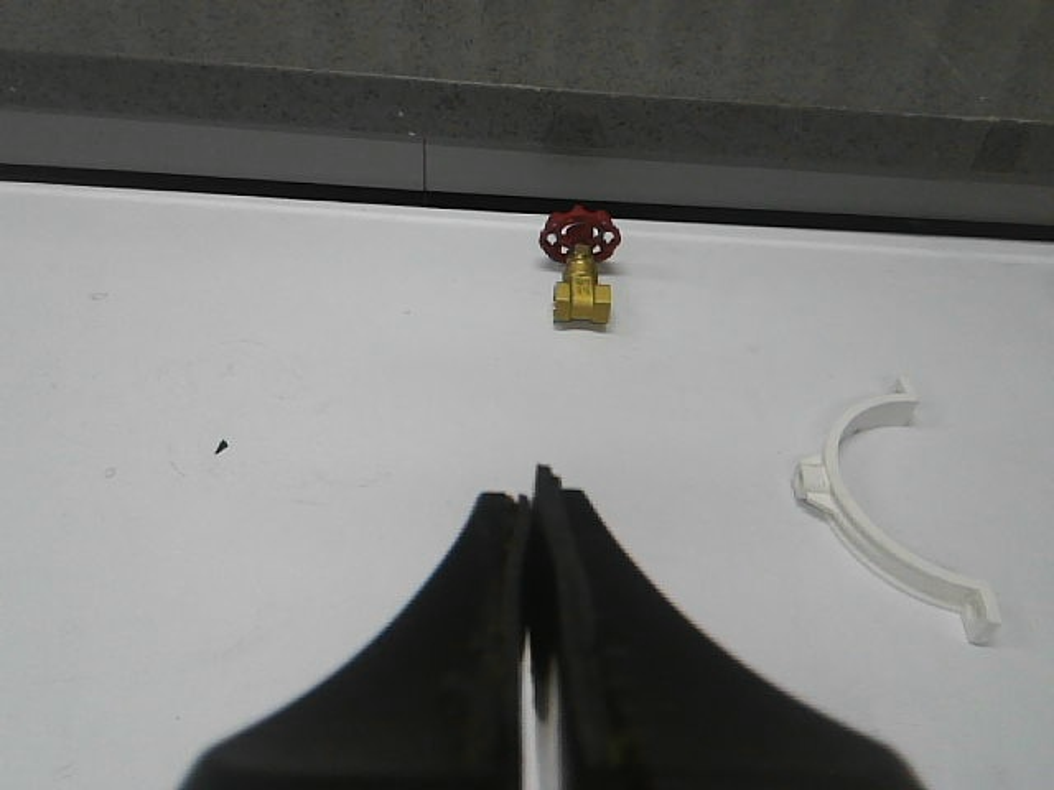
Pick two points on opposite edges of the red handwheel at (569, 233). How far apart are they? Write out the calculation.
Physical span ≈ 5.0 cm
Opposite edges: (540, 235), (618, 232)
Span in the image = √((618 - 540)² + (235 - 232)²) = 78 px
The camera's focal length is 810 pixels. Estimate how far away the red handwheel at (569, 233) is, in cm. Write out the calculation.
Distance = focal length · physical span / span in the image = 810 · 5.0 / 78 = 51.9 cm
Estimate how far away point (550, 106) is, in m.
0.522
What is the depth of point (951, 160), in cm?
54.4
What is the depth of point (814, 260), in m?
0.562
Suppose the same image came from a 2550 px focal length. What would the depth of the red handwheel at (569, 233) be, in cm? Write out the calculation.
Distance = focal length · physical span / span in the image = 2550 · 5.0 / 78 = 163.5 cm
